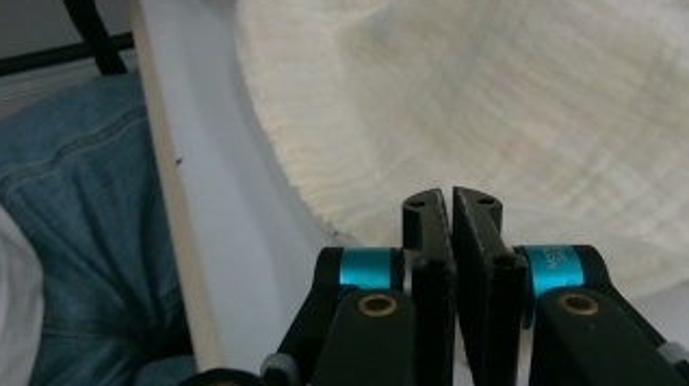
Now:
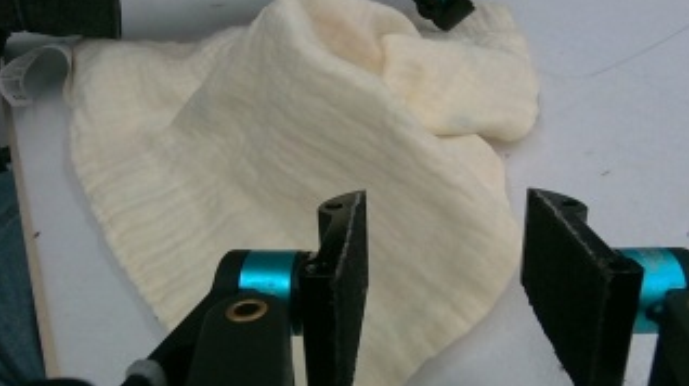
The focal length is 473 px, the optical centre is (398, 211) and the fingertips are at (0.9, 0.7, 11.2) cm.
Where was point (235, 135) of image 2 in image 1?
[418, 67]
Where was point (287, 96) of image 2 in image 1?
[519, 21]
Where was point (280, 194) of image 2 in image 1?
[477, 138]
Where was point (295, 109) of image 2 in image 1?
[528, 37]
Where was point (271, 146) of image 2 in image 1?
[477, 82]
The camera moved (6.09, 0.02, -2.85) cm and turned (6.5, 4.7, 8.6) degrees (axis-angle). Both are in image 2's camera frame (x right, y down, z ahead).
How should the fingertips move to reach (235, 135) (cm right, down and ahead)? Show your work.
Match in image 1: (418, 67)
Lens distortion: small
With the camera's turn undone = (418, 67) rotated by (-6.5, -4.7, -8.6) degrees = (362, 125)
Shift in x = 362 − 235 = 127 px
Pixels from centre = 362 − 398 = -36 px
Depth = (focal length × move right − pixels from centre × move ahead) ÷ shift = (473 × 6.09 − (-36) × (-2.85)) ÷ 127 = (2880.57 − 102.6) ÷ 127 = 2777.97 ÷ 127 = 21.9 cm
Right of the camera = (x − centre x) × depth ÷ focal length = (235 − 398) × 21.9 ÷ 473 = -7.5 cm
Down from the camera = (y − centre y) × depth ÷ focal length = (135 − 211) × 21.9 ÷ 473 = -3.5 cm
Offset = (right, down, depth) − fingertips = (-7.5, -3.5, 21.9) − (0.9, 0.7, 11.2) = (-8.4, -4.2, 10.7) cm
Between the fingers? no
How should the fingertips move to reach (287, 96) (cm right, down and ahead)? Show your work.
Match in image 1: (519, 21)
Lens distortion: small
With the camera's turn undone = (519, 21) rotated by (-6.5, -4.7, -8.6) degrees = (451, 71)
Shift in x = 451 − 287 = 164 px
Pixels from centre = 451 − 398 = 53 px
Depth = (focal length × move right − pixels from centre × move ahead) ÷ shift = (473 × 6.09 − 53 × (-2.85)) ÷ 164 = (2880.57 − (-151.05)) ÷ 164 = 3031.62 ÷ 164 = 18.5 cm
Right of the camera = (x − centre x) × depth ÷ focal length = (287 − 398) × 18.5 ÷ 473 = -4.3 cm
Down from the camera = (y − centre y) × depth ÷ focal length = (96 − 211) × 18.5 ÷ 473 = -4.5 cm
Offset = (right, down, depth) − fingertips = (-4.3, -4.5, 18.5) − (0.9, 0.7, 11.2) = (-5.2, -5.2, 7.3) cm
Between the fingers? no
